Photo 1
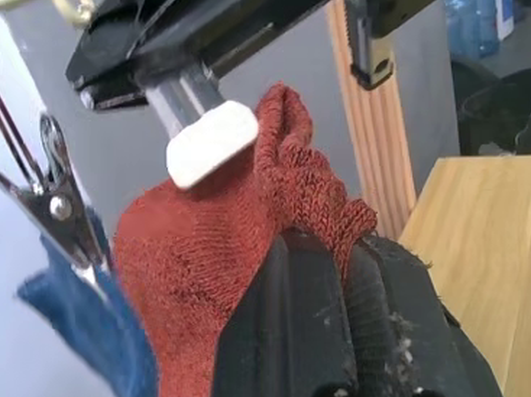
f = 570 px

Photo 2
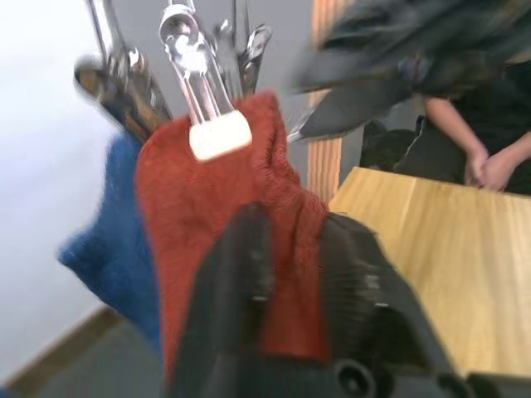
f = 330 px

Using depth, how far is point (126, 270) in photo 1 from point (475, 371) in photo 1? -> 8.8 centimetres.
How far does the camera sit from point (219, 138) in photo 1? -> 13.3 centimetres.
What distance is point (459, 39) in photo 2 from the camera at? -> 12.7 centimetres.
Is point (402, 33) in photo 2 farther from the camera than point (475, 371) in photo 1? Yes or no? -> Yes.
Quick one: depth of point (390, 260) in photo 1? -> 8.3 centimetres.
